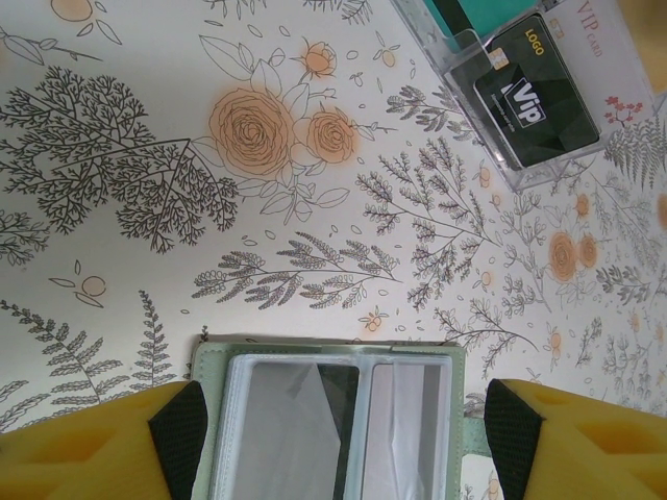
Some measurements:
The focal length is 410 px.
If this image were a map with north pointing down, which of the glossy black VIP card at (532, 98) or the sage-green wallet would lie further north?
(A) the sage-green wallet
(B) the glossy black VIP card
A
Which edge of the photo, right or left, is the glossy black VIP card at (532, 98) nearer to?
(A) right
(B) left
A
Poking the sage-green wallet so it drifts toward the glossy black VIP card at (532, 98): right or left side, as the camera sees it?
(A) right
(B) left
B
